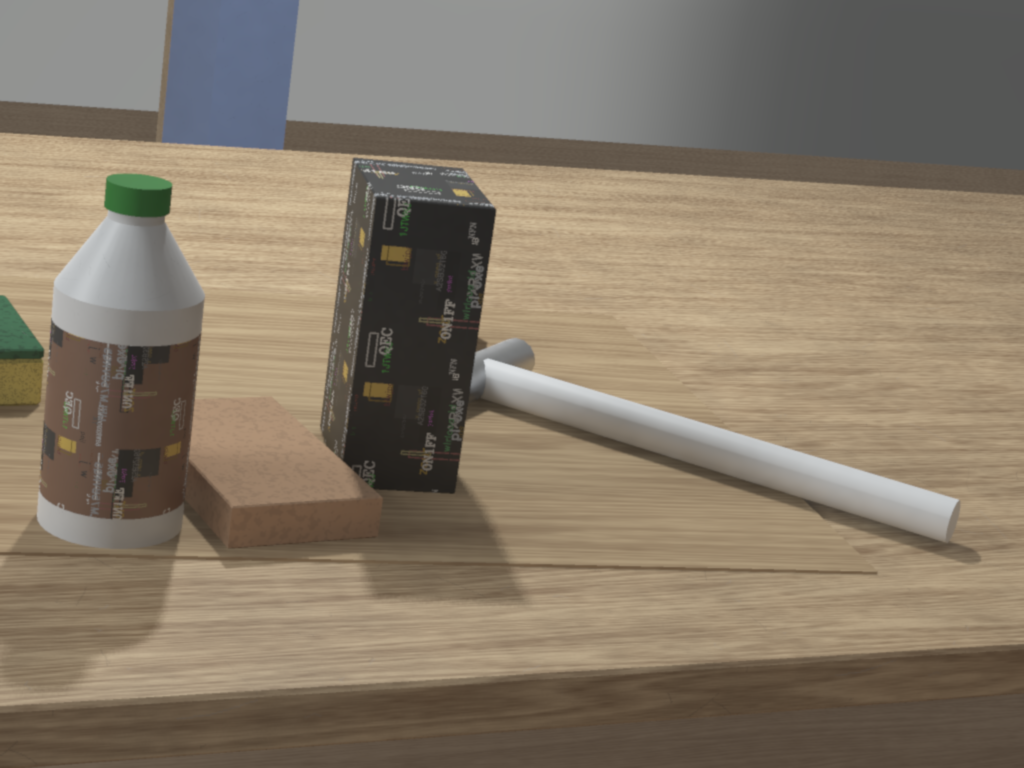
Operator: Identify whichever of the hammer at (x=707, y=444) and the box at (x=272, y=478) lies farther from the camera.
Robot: hammer
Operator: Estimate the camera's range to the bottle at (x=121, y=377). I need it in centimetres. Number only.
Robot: 85.1
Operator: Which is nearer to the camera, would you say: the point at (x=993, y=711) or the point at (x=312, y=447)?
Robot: point at (x=312, y=447)
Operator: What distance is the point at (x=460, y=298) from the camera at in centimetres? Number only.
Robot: 97.0
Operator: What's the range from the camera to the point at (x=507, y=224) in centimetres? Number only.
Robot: 163.4
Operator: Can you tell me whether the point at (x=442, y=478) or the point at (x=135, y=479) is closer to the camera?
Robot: point at (x=135, y=479)
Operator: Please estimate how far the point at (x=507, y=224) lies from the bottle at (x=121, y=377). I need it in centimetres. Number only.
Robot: 81.4
